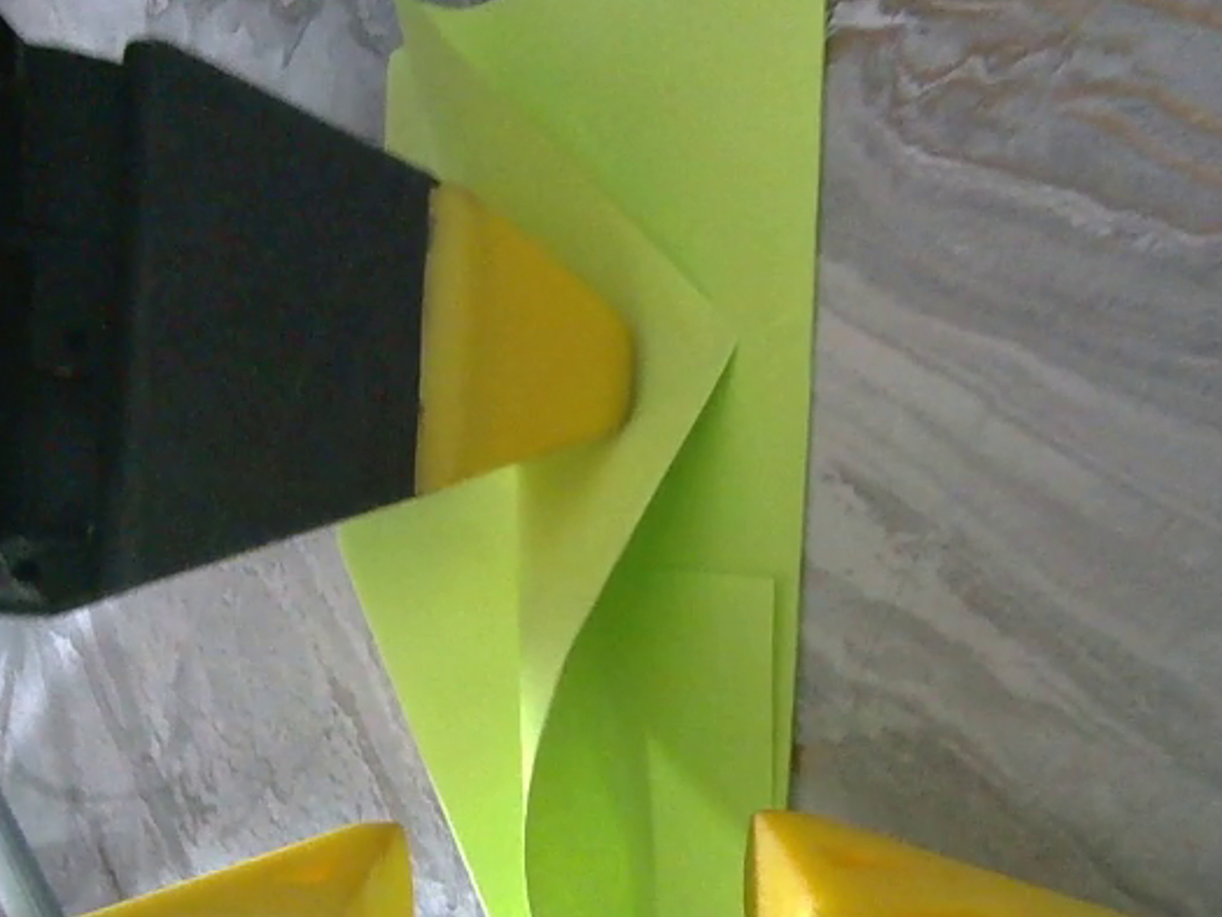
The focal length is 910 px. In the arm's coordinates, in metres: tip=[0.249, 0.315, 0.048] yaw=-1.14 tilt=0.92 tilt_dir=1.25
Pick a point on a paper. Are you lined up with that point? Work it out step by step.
Paper: at (579, 610)
Spot straight below the gripper: (751, 816)
Offset right in the picture: about -0.025 m
Offset up in the picture: about 0.027 m
Picture right, in the arm's axes = (cos(yaw), sin(yaw)) = (cos(-1.14), sin(-1.14)) = (0.418, -0.909)
Picture up, in the arm's axes = (-sin(yaw), cos(yaw)) = (0.909, 0.418)
Move = offset right * picture right + offset up * picture up = -0.025 * (0.418, -0.909) + 0.027 * (0.909, 0.418) = (0.014, 0.034) m
Goal = tip + move = (0.249, 0.315) + (0.014, 0.034) = (0.263, 0.349) m
Distance to move = sqrt(0.014^2 + 0.034^2) = 0.037 m
Lined up (within 0.02 m)? 0.037 >= 0.02, so no
